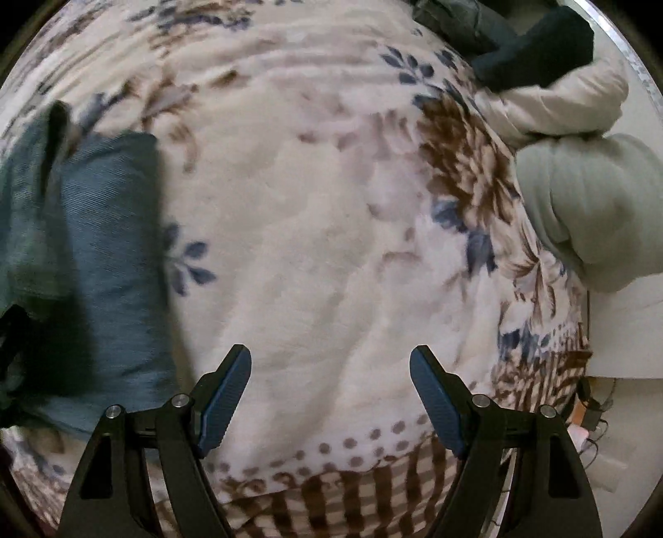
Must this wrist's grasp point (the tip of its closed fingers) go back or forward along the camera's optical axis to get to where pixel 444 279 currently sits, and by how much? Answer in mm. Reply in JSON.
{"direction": "forward", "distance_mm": 43}

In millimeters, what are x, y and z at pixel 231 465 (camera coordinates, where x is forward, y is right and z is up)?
(119, -62, -116)

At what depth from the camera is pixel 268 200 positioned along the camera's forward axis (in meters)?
0.145

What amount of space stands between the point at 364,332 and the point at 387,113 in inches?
6.90

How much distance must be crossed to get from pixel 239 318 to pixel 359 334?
0.071 metres

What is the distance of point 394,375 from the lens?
0.505ft

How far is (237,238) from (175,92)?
0.142 meters

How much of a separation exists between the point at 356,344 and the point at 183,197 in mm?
139

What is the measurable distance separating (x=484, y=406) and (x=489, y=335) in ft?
0.474

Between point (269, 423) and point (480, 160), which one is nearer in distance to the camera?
point (269, 423)

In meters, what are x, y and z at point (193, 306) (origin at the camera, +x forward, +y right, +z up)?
(0.128, -0.077, -0.015)

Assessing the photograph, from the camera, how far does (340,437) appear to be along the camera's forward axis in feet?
0.460

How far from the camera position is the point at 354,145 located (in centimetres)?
16.5

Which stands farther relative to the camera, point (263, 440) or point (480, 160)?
point (480, 160)

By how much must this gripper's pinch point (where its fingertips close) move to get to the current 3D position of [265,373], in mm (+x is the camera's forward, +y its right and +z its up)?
(4, -38, -16)

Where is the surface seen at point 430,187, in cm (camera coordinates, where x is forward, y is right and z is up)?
(17.9, 7.7, 7.2)

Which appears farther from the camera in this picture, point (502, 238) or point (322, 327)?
point (502, 238)

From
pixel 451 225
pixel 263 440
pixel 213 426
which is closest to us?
pixel 213 426

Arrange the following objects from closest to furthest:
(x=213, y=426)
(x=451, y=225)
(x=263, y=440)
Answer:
(x=213, y=426) < (x=263, y=440) < (x=451, y=225)

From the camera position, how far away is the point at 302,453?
0.436ft

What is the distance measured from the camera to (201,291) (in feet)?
0.425

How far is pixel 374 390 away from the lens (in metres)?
0.150

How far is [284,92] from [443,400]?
0.213 meters

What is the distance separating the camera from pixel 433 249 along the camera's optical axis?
173 mm

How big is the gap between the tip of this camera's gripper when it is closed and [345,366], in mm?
25

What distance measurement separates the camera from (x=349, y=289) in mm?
153

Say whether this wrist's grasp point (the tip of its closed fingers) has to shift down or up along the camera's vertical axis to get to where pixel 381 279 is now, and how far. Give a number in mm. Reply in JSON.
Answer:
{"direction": "up", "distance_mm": 37}
